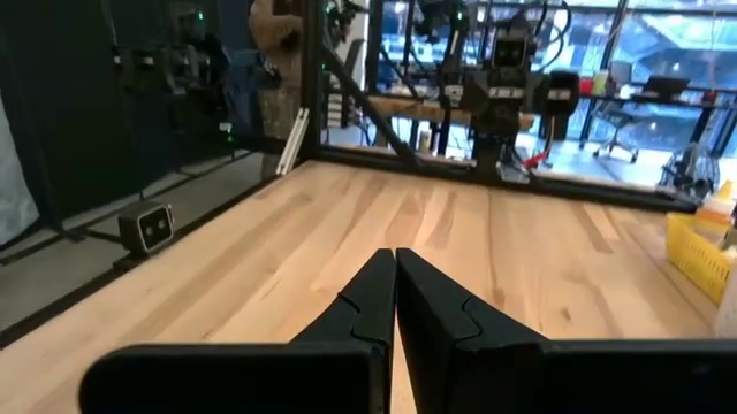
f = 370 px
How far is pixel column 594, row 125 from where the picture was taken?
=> Looks like 162.2 inches.
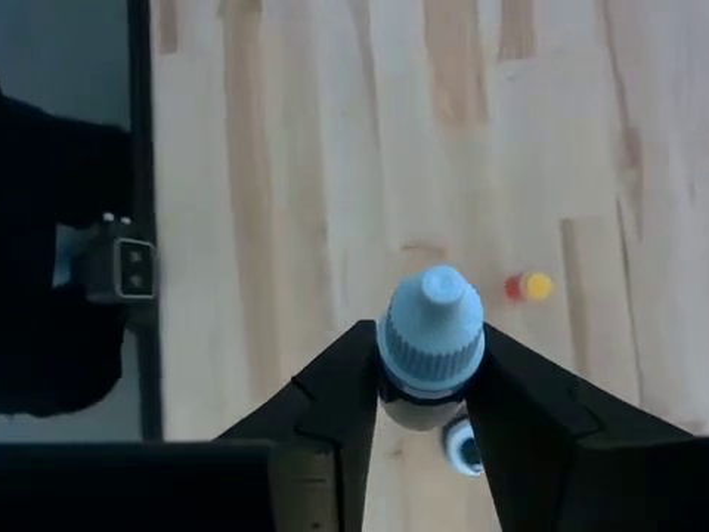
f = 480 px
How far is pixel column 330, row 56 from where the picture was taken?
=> Looks like 15.4 inches.
